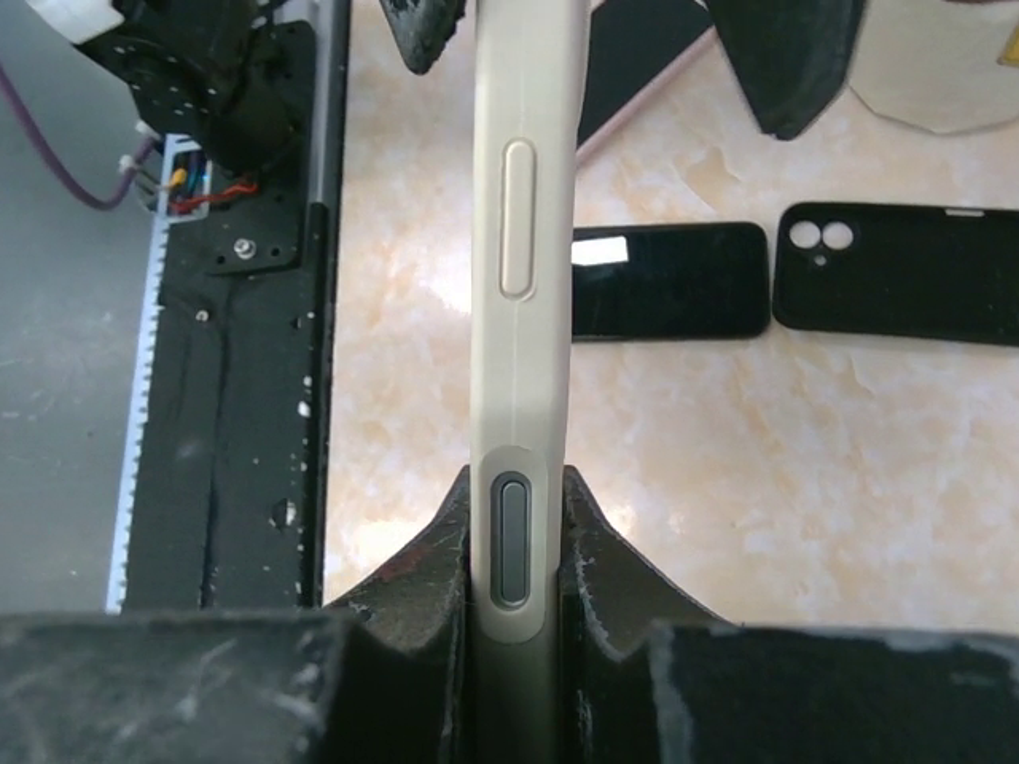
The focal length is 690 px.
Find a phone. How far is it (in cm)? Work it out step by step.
Location: (669, 279)
Endpoints: (668, 225), (672, 340)
Apparent span = √((672 − 668)² + (340 − 225)²) = 115 px
Real span ≈ 7.1 cm
Depth = focal length × real span / apparent span = 690 × 7.1 / 115 = 42.6 cm
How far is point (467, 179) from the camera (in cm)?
45.4
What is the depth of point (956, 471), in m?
0.351
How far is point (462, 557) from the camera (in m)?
0.094
